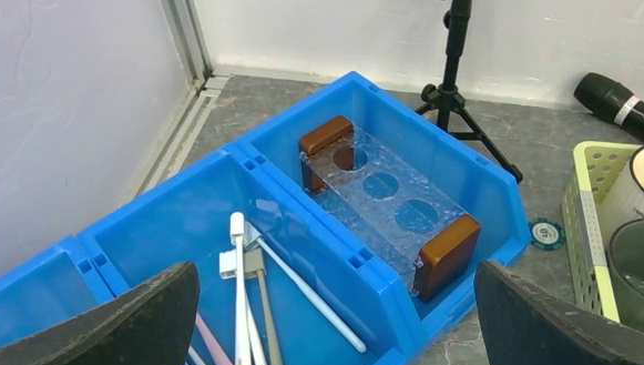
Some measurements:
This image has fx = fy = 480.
pixel (x=603, y=52) distance to camera:
58.1 cm
pixel (x=548, y=54) distance from lens:
60.2 cm
pixel (x=562, y=338) to pixel (x=149, y=274) straight line:
42.1 cm
pixel (x=562, y=338) distance from viewpoint:
8.7 cm
